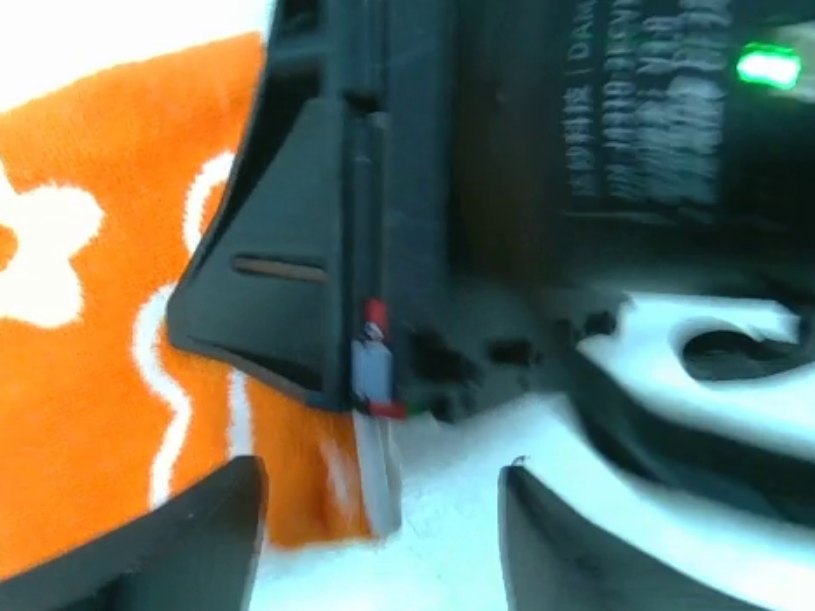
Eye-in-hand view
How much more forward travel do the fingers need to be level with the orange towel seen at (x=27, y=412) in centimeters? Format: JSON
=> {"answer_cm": 3.8}
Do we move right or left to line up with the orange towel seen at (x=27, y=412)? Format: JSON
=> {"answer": "left"}
